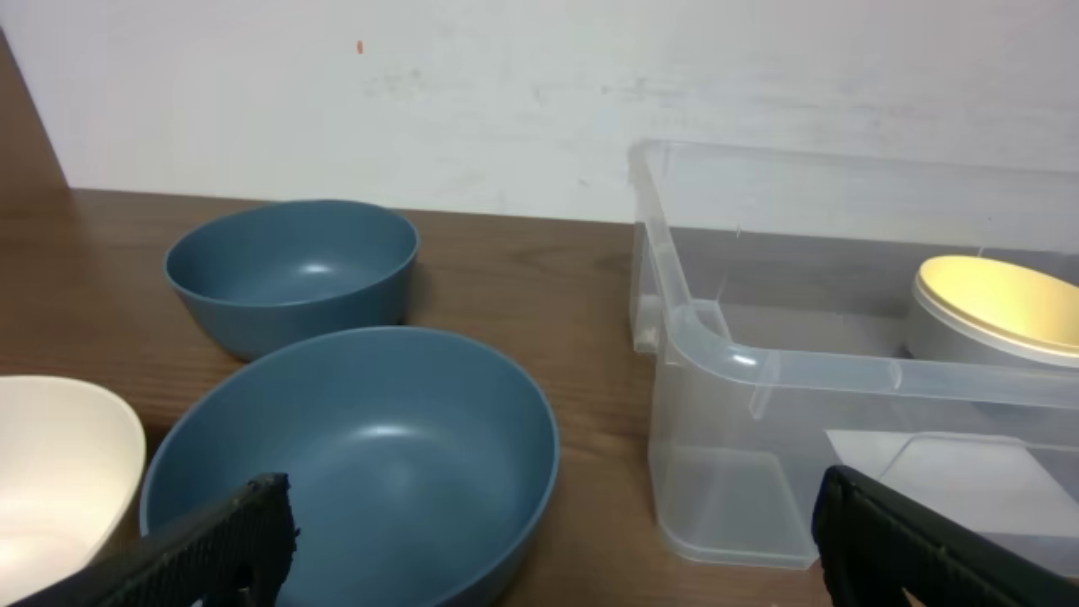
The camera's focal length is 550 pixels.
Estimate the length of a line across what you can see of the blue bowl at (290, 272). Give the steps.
Actual size ≈ 15.8 cm
Opposite edges: (182, 301), (419, 241)
Size in pixels = √((419 − 182)² + (301 − 241)²) = 244 px
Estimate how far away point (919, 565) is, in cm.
7.2
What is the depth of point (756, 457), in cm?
22.0
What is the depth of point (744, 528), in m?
0.25
